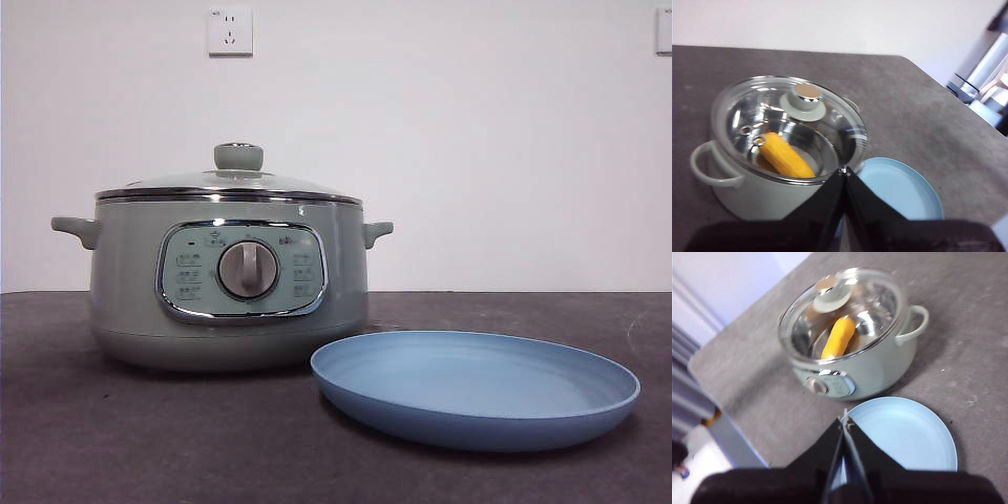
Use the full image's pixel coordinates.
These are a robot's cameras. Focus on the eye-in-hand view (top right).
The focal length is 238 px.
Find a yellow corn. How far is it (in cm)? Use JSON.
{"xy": [785, 156], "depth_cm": 37.5}
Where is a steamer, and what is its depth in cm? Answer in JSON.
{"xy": [771, 194], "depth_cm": 29.6}
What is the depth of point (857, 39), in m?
0.981
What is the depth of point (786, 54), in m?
0.809
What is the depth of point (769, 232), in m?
0.054
